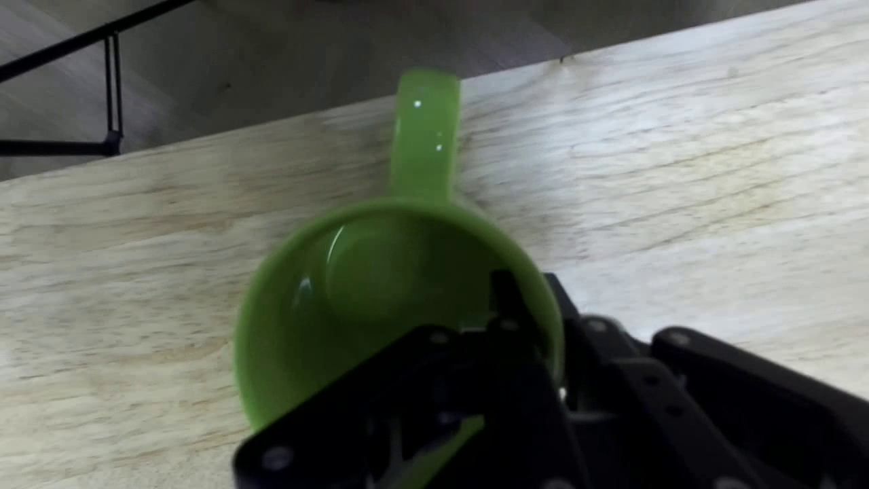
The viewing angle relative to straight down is 10°.
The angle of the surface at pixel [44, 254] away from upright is 90°.
